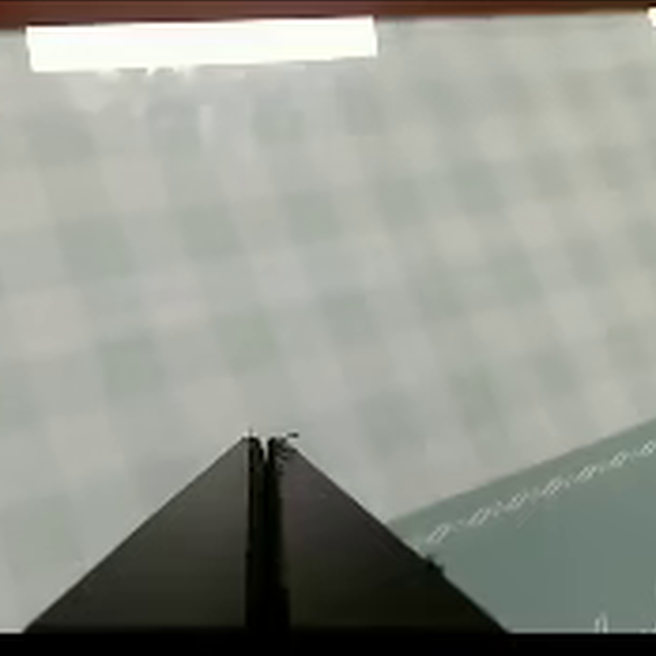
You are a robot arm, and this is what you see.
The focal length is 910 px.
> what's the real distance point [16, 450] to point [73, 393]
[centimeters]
I get 4.5 cm.
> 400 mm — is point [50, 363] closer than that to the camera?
No.
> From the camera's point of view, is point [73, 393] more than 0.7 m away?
No.
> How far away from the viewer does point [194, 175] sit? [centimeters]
59.1 cm or so.
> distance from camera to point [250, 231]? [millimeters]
600 mm.
